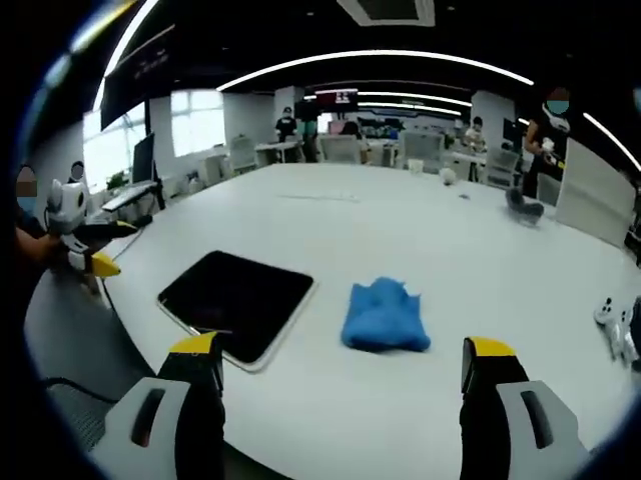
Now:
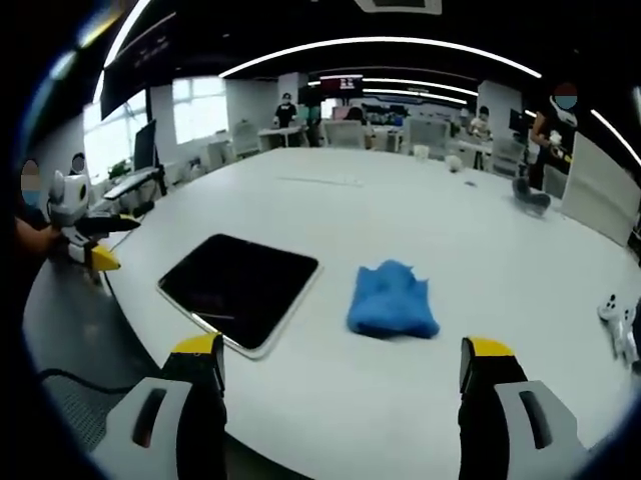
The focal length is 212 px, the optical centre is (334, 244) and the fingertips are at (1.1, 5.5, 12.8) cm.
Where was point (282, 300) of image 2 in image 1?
[279, 315]
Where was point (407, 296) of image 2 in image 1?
[400, 311]
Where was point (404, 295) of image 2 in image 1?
[398, 310]
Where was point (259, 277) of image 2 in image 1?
[257, 293]
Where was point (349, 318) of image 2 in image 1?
[343, 333]
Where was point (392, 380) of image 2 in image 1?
[385, 392]
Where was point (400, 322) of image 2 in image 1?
[393, 337]
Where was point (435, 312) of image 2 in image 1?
[427, 327]
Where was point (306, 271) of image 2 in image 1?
[302, 288]
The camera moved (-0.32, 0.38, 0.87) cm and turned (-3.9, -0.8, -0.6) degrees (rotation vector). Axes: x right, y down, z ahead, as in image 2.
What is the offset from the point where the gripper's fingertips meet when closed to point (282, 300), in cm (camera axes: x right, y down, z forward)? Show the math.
Match in image 1: (279, 315)
Lens distortion: small
Corrected for the turn = (279, 315) rotated by (3.9, 0.8, 0.6) degrees = (283, 299)
Disparity in x = 283 − 282 = 1 px, too small to triangulate
Depth ≈ 23.2 cm
Right of the camera ≈ -5.9 cm
Down from the camera ≈ 6.4 cm
Offset = (right, down, depth) − fingertips = (-5.9, 6.4, 23.2) − (1.1, 5.5, 12.8) = (-7.0, 0.9, 10.4) cm
Between the fingers? no
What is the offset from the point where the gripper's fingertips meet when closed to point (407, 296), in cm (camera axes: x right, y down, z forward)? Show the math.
Match in image 1: (400, 311)
Lens distortion: small
Corrected for the turn = (400, 311) rotated by (3.9, 0.8, 0.6) degrees = (401, 296)
Disparity in x = 401 − 407 = -6 px, too small to triangulate
Depth ≈ 21.5 cm
Right of the camera ≈ 7.9 cm
Down from the camera ≈ 5.6 cm
Offset = (right, down, depth) − fingertips = (7.9, 5.6, 21.5) − (1.1, 5.5, 12.8) = (6.8, 0.1, 8.7) cm
Between the fingers? no
